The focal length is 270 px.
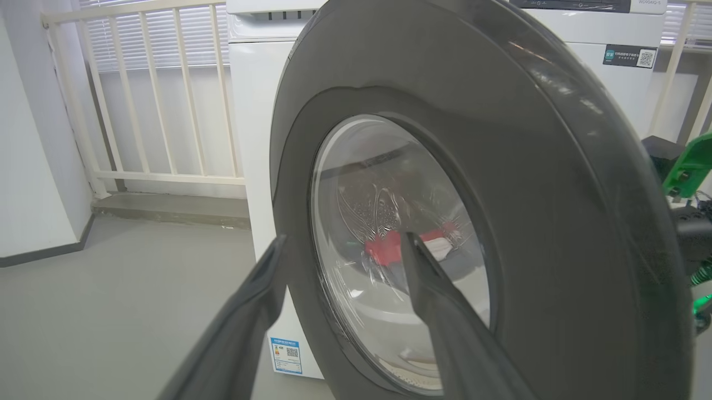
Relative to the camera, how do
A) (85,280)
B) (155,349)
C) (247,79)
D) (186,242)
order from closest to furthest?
1. (247,79)
2. (155,349)
3. (85,280)
4. (186,242)

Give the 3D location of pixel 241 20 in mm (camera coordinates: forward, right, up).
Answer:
(388, -167, 253)

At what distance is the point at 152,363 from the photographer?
0.671m

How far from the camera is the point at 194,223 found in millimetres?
1429

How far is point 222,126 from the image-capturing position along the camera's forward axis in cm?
126.6

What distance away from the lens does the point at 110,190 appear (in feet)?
5.017

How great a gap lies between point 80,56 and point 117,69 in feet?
0.750

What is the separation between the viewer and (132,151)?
55.11 inches

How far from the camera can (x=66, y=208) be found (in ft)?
3.866

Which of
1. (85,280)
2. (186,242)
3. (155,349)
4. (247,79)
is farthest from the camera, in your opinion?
(186,242)

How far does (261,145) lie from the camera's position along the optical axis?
1.432 feet

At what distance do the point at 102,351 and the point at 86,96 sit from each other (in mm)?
1290

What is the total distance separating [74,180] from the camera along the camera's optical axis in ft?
4.179

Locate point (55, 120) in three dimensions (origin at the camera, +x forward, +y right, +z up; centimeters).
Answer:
(116.5, -137.8, 33.2)

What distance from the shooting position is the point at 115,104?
4.281ft

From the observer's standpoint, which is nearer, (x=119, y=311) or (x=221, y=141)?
(x=119, y=311)

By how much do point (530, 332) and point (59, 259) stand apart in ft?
5.783

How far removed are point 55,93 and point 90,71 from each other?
0.183 meters

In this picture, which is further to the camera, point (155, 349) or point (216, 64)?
point (216, 64)

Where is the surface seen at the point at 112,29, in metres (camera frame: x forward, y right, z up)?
(1.158, -1.099, 0.745)

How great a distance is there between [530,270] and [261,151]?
0.415 metres

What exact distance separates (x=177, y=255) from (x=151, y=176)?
56.0 cm

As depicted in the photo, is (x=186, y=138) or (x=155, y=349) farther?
(x=186, y=138)
